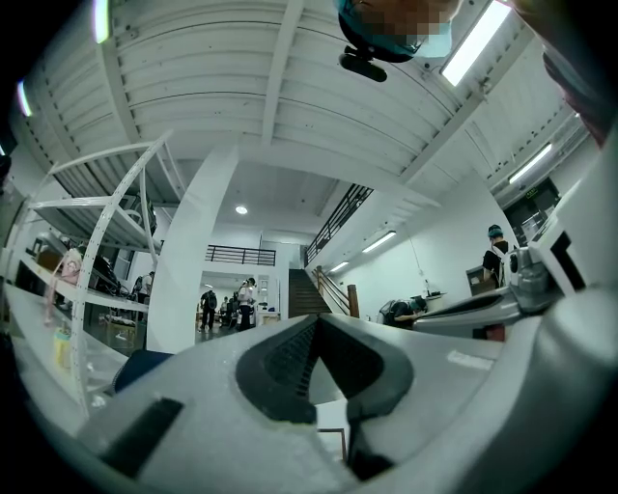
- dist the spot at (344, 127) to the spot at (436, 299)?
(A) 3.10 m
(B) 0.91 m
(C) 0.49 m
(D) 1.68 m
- (A) 3.10 m
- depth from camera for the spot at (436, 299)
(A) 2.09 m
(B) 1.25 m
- (A) 2.09 m
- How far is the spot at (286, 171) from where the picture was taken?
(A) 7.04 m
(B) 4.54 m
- (B) 4.54 m
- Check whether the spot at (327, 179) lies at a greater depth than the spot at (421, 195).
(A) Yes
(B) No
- (A) Yes
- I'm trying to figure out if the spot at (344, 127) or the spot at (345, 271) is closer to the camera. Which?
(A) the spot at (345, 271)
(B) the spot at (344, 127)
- (B) the spot at (344, 127)
